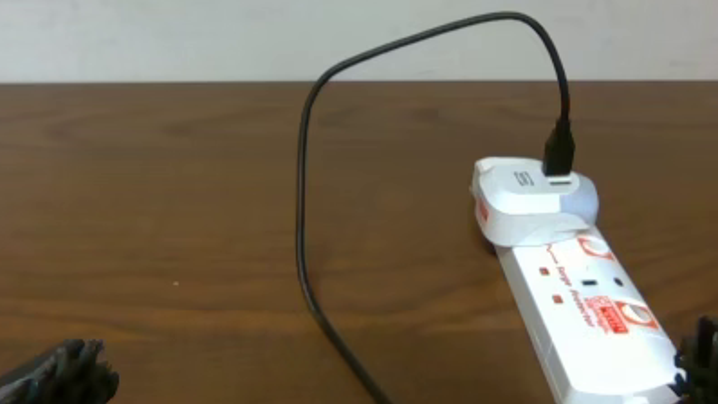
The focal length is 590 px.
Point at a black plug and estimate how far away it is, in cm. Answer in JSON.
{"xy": [558, 145], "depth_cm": 34.5}
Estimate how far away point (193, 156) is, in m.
0.47
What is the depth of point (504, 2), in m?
0.59
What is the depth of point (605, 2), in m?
0.59
